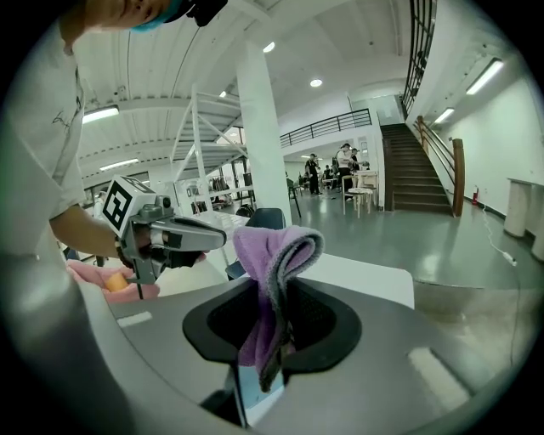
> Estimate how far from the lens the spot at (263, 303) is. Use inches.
4 inches
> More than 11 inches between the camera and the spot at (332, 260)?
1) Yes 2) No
1
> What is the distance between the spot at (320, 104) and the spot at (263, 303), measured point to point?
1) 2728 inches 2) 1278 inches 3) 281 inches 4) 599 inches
3
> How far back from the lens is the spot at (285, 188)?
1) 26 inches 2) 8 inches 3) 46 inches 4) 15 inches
3
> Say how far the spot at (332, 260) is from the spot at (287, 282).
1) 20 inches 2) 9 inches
1
